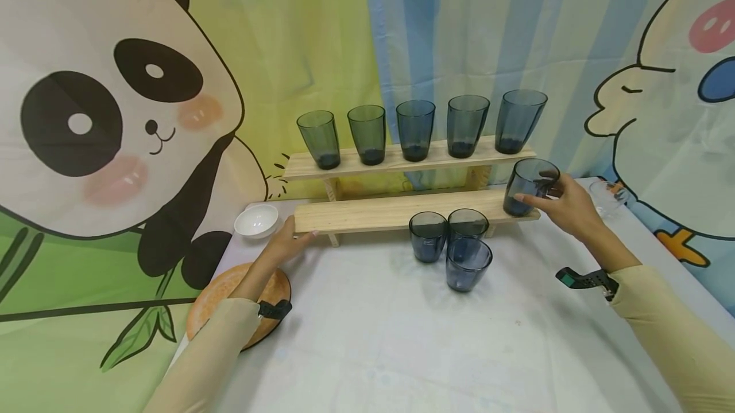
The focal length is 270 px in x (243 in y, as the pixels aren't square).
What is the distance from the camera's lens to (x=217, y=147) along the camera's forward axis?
634mm

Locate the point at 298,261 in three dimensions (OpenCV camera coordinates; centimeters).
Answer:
(-17.2, 14.3, 64.1)

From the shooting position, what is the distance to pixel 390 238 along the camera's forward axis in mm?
662

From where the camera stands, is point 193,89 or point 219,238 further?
point 219,238

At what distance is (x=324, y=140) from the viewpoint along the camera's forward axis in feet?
1.811

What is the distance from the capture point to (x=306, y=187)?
30.12 inches

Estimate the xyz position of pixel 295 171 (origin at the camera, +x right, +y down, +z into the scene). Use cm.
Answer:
(-16.9, -9.0, 61.1)

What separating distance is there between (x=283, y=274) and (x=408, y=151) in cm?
41.3

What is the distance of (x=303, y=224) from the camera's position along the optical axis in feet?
2.044

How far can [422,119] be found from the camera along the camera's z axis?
1.733ft

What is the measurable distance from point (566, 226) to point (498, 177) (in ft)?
1.113

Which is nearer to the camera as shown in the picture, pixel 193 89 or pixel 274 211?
pixel 193 89

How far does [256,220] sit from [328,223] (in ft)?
0.714

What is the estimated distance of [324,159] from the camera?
0.587m

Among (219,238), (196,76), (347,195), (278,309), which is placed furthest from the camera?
(347,195)

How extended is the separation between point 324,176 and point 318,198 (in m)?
0.211

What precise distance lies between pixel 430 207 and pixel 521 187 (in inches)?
7.47

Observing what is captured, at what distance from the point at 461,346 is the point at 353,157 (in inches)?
18.55

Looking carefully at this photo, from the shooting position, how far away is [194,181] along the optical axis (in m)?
0.579

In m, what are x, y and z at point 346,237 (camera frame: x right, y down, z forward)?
(-0.060, 0.083, 0.674)

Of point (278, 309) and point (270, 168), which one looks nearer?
point (278, 309)

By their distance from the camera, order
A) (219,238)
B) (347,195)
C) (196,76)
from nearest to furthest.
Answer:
(196,76) < (219,238) < (347,195)

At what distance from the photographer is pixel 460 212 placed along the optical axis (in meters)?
0.546
